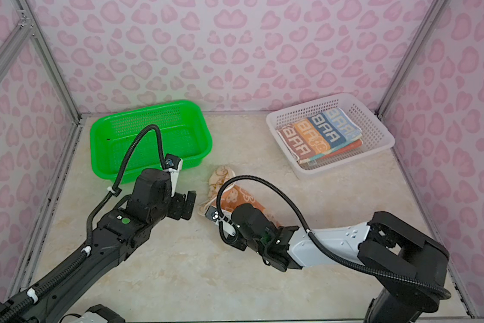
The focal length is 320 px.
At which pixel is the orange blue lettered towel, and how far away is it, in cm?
(331, 132), 109.5 cm
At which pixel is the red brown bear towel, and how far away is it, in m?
(357, 143), 1.091 m
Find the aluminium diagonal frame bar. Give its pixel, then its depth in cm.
(25, 34), 89.6 cm
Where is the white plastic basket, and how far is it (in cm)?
(336, 130), 110.1 cm
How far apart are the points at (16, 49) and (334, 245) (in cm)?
89.4
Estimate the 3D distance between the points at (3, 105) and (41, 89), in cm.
19.5
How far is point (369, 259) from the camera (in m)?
0.469
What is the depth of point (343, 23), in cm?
99.5
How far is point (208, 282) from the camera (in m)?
0.842
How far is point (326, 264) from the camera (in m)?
0.580
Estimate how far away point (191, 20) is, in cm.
98.8
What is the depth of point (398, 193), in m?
1.014
